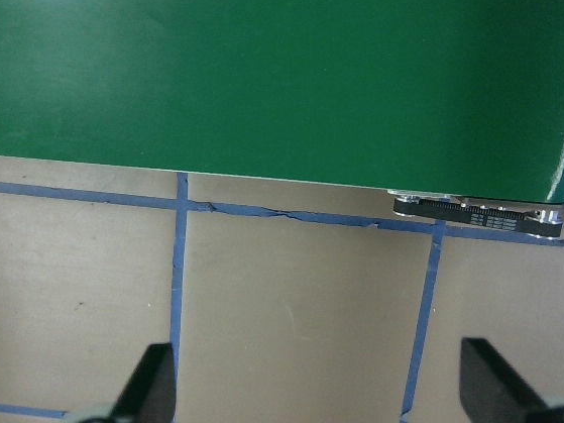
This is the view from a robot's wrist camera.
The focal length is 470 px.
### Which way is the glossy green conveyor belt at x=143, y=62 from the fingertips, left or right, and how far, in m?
0.110 m left.

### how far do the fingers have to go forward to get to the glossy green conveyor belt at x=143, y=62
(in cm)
18.7 cm.

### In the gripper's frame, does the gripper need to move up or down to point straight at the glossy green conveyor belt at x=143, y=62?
Up.

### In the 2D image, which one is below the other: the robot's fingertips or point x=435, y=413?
Point x=435, y=413.

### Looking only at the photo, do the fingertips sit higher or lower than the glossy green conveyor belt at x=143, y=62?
Lower.

